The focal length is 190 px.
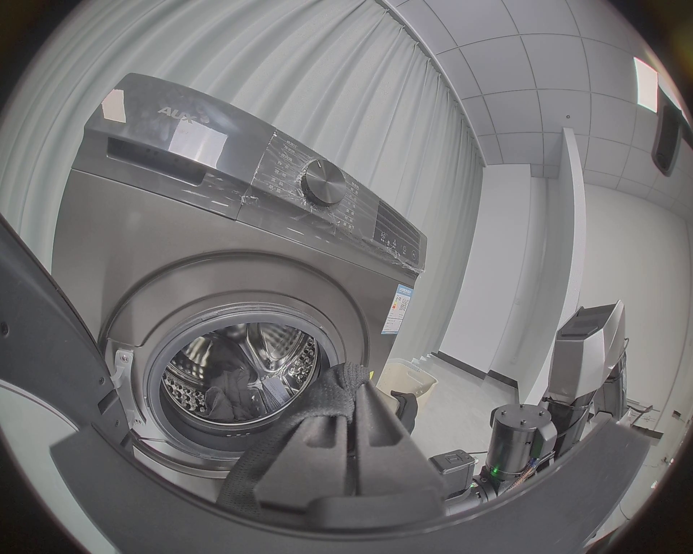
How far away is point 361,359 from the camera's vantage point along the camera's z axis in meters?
0.363

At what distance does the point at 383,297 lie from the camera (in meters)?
0.350

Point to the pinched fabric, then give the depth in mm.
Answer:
(321, 404), 61 mm

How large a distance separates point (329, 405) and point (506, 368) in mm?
2772

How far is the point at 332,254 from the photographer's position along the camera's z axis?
0.841ft

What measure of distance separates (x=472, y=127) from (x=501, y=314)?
2.388 m

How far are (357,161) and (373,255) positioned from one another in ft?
2.569

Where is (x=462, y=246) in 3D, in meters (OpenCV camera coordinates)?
(1.380, -0.351, 1.999)

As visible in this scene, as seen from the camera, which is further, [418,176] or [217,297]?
[418,176]

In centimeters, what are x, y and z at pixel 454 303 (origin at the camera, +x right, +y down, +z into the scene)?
(142.0, 35.1, 223.3)

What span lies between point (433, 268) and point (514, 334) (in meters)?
1.470

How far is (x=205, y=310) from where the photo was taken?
7.18 inches

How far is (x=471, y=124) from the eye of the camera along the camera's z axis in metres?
1.680

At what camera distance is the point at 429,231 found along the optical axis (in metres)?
1.429

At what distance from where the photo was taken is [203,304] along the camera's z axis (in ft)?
0.595

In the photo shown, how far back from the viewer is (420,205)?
1.260m

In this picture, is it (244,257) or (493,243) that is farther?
(493,243)

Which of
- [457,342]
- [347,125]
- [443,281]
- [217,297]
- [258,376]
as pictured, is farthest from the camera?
[457,342]
